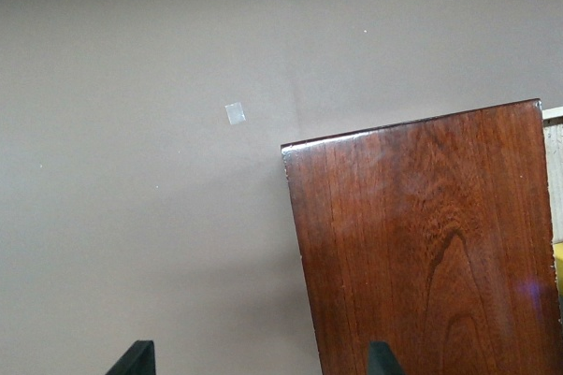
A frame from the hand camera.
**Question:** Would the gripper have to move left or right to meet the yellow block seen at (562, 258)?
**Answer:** right

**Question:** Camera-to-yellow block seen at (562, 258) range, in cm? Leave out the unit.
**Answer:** 39.2

